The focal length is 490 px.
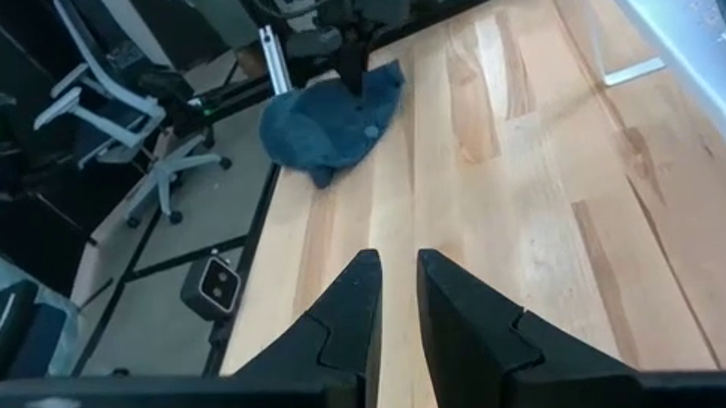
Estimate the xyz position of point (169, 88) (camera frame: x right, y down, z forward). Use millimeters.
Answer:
(-336, -200, 836)

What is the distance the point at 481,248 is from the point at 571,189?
8.5 centimetres

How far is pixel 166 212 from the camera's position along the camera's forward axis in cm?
273.0

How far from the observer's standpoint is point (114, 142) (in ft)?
8.490

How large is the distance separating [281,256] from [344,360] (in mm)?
455

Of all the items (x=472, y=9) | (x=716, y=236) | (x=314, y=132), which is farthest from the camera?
(x=472, y=9)

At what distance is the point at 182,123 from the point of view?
2.896 feet

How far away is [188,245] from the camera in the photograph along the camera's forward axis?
244.9 cm

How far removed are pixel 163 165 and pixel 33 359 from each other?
183.6 centimetres

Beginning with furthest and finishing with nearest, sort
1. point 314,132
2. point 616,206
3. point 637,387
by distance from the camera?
1. point 314,132
2. point 616,206
3. point 637,387

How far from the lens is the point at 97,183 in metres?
3.082

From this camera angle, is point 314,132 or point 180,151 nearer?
point 314,132

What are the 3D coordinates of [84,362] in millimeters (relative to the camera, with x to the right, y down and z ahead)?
(-1262, 716, 2198)

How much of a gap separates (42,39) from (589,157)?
127.50 inches

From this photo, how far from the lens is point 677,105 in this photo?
1.272ft

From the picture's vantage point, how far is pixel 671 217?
0.327 m

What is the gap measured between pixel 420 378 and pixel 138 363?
6.503 feet

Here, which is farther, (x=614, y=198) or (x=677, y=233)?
(x=614, y=198)

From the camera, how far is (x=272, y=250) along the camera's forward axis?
1.708 feet

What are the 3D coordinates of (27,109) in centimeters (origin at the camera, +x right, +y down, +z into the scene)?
(-188.7, -53.0, 269.2)

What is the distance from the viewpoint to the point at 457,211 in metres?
0.430

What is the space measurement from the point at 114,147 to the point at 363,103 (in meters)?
2.428
